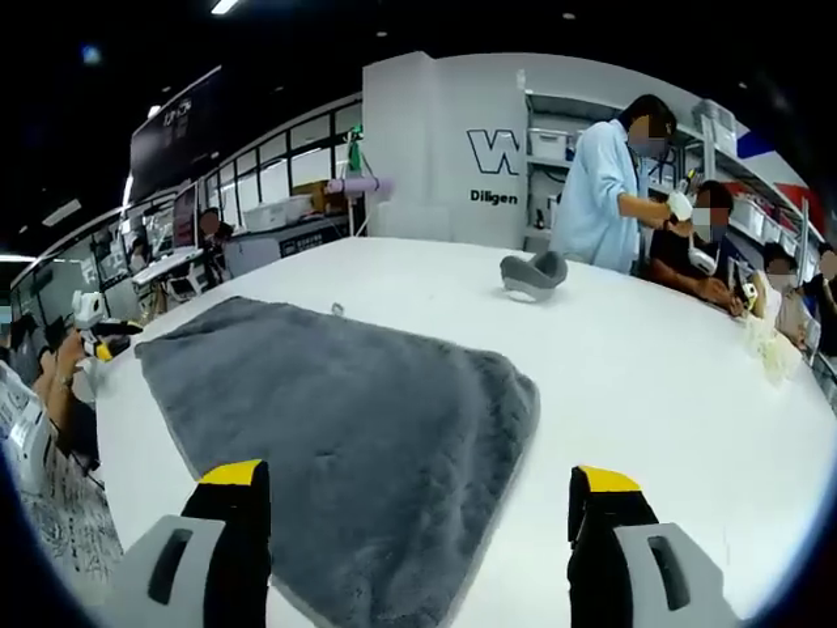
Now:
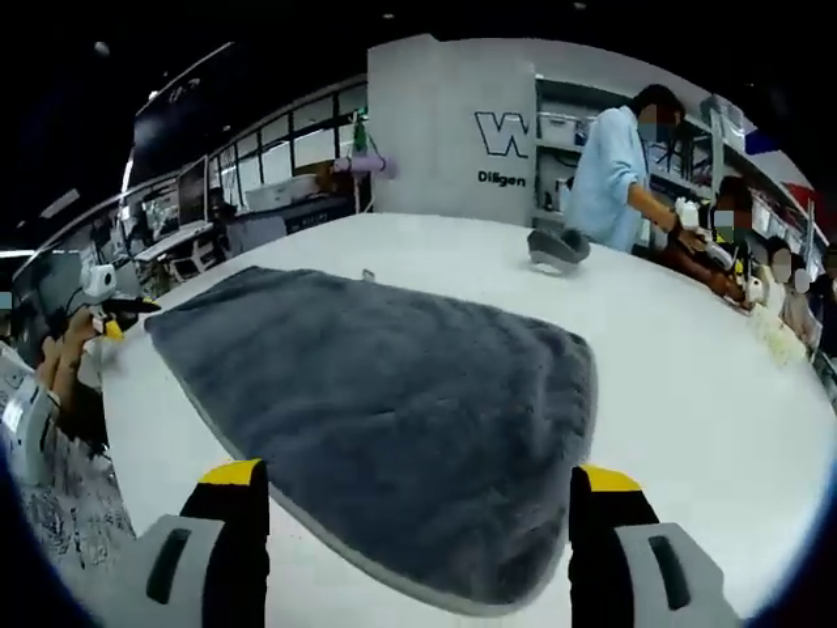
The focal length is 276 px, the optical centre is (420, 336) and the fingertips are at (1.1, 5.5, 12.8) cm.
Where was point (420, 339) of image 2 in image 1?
[372, 377]
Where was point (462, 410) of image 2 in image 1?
[397, 449]
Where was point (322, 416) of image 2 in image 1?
[275, 452]
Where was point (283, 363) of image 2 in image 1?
[250, 396]
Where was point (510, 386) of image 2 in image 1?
[447, 424]
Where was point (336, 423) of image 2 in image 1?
[285, 460]
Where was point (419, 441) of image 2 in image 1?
[351, 480]
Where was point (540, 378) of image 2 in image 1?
[480, 416]
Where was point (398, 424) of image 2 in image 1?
[335, 466]
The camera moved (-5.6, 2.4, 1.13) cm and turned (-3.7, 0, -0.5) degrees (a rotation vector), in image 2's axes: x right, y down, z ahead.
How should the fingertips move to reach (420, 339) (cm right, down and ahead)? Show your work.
Match in image 1: (372, 377)
Lens distortion: small
Corrected for the turn = (372, 377) rotated by (3.7, 0, 0.5) degrees = (372, 359)
Parallax in x = 372 − 420 = -48 px
Pixels from centre = 372 − 420 = -48 px
Depth = (focal length × move right − pixels from centre × move ahead) / parallax = (276 × (-5.6) − (-48) × 1.13) / (-48) = (-1545.6 − (-54.24)) / (-48) = -1491.36 / (-48) = 31.1 cm
Right of the camera = (x − centre x) × depth / focal length = (420 − 420) × 31.1 / 276 = 0.0 cm
Down from the camera = (y − centre y) × depth / focal length = (339 − 336) × 31.1 / 276 = 0.3 cm
From the fingertips = (right, down, depth) − fingertips = (0.0, 0.3, 31.1) − (1.1, 5.5, 12.8) = (-1.1, -5.2, 18.3) cm
Between the fingers? no
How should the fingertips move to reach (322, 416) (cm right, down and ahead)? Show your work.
Match in image 1: (275, 452)
Lens distortion: too large to triangulate
Depth ≈ 21.4 cm
Right of the camera ≈ -8.2 cm
Down from the camera ≈ 6.7 cm
From the fingertips = (right, down, depth) − fingertips = (-8.2, 6.7, 21.4) − (1.1, 5.5, 12.8) = (-9.3, 1.2, 8.6) cm
Between the fingers? no
